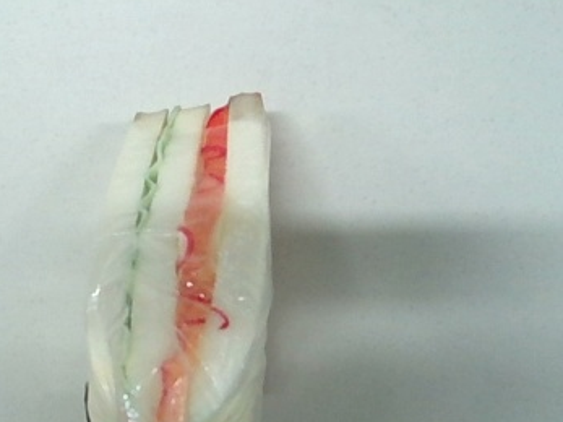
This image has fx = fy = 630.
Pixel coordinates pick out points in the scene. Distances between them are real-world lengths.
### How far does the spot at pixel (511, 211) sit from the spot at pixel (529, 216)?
0.7 cm

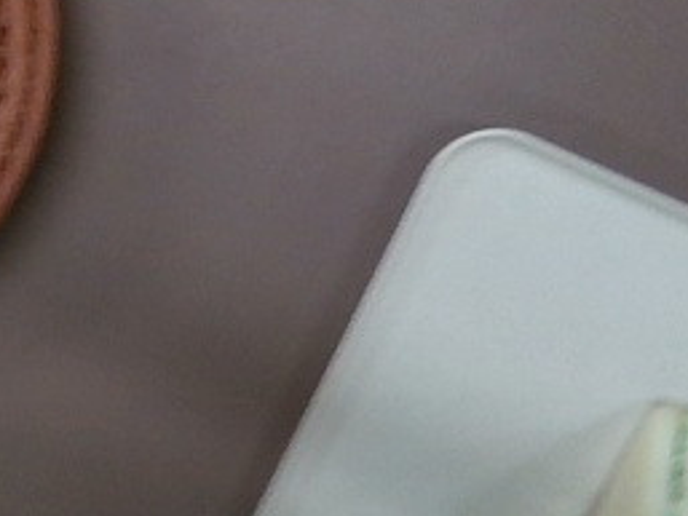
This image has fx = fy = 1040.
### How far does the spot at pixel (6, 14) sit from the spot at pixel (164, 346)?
18.5 cm

